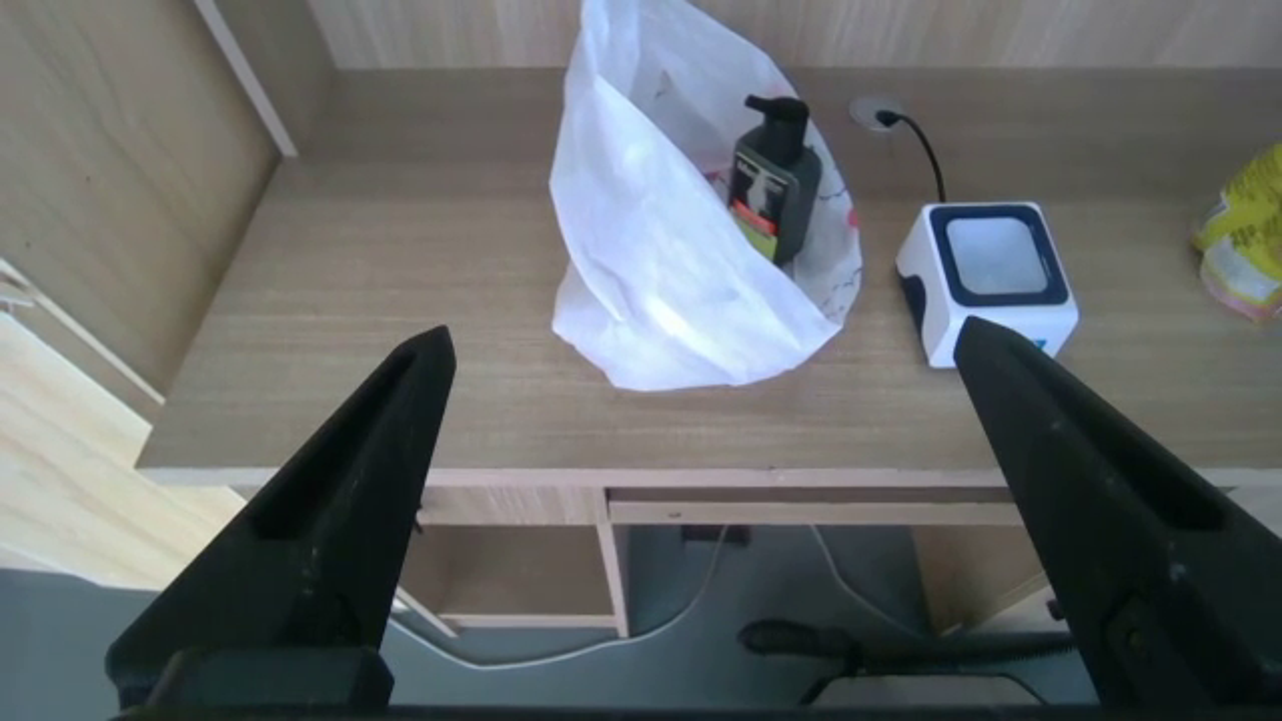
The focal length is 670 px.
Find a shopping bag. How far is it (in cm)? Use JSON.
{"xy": [662, 281], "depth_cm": 41.8}
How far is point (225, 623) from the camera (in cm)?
7.2
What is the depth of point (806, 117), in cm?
43.4
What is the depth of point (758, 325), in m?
0.411
